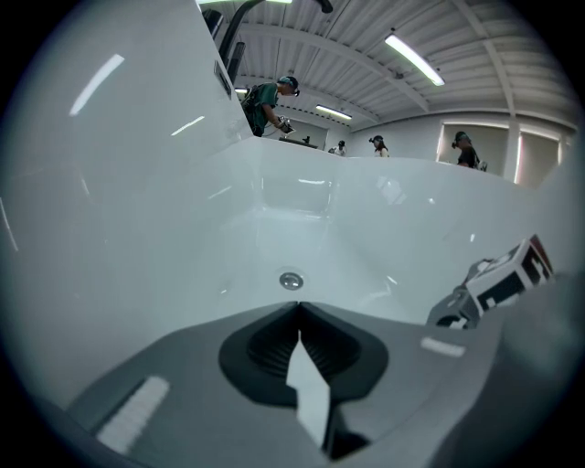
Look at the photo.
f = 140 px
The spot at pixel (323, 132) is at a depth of 4729 millimetres.
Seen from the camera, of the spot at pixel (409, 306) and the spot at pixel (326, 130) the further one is the spot at pixel (326, 130).
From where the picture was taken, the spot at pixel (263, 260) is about 416 millimetres away.
